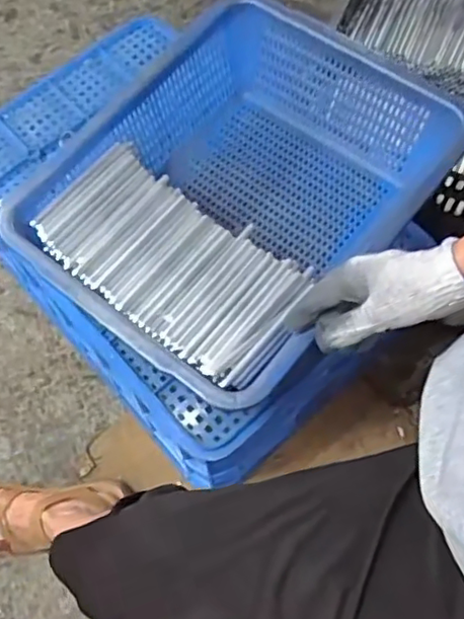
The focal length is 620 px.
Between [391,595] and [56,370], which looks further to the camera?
[56,370]

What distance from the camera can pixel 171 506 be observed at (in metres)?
0.48

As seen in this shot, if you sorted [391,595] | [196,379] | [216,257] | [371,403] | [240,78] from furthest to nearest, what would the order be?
1. [371,403]
2. [240,78]
3. [216,257]
4. [196,379]
5. [391,595]

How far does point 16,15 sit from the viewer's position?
1.33m

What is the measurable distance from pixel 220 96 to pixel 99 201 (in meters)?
0.26

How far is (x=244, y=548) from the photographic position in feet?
1.41

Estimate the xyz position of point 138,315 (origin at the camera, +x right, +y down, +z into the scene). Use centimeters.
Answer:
(-9.9, 0.6, 64.7)

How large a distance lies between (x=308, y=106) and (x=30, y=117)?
15.41 inches

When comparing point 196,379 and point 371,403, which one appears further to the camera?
point 371,403

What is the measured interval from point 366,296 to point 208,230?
23.0cm

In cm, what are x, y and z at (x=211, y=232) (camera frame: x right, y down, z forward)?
(-2.4, -8.5, 68.9)

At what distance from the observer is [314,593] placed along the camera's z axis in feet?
1.41

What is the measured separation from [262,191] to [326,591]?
0.53 meters

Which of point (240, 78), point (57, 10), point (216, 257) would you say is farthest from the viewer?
point (57, 10)

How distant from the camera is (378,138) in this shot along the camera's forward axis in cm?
80.4

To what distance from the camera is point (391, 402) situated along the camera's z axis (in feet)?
3.15

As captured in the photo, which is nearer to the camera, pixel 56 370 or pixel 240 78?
pixel 240 78

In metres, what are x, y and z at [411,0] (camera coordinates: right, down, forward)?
(0.296, -0.512, 1.072)

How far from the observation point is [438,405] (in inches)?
17.51

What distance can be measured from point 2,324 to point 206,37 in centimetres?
55.8

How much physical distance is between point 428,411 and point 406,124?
443 millimetres

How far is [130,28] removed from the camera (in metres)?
0.97

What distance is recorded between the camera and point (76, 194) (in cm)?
69.7
